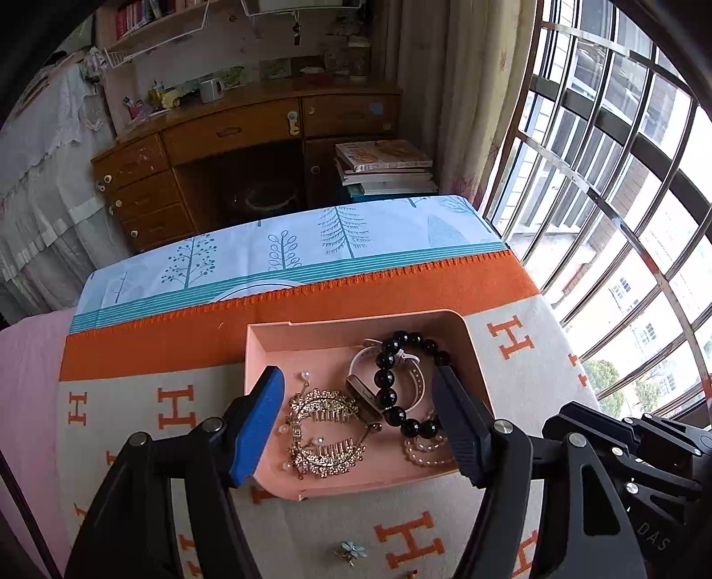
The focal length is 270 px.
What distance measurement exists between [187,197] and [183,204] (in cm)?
3.3

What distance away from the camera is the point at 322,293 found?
286mm

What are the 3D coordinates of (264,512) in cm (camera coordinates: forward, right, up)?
(16.2, -7.2, -16.7)

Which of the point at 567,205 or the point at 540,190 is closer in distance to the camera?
the point at 540,190

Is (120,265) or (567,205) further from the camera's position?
(567,205)

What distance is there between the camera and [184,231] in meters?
0.968

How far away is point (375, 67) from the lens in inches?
33.53

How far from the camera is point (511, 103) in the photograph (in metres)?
0.370

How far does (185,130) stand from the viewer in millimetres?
649

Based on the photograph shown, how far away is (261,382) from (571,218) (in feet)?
5.830

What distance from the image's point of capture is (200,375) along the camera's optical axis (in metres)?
0.228

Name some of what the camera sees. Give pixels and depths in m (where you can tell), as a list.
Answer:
- wooden desk [249,134]: 0.743 m
- black bead bracelet [386,379]
- pearl bracelet [425,450]
- pink tray [476,352]
- white watch [418,380]: 0.222 m

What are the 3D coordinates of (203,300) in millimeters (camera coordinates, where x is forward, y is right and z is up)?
(280, -173, 2)

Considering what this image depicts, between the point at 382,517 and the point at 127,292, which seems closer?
the point at 382,517

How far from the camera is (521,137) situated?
22.69 inches

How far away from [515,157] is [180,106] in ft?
4.308

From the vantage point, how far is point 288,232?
1.136 ft

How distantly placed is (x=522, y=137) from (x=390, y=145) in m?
0.411
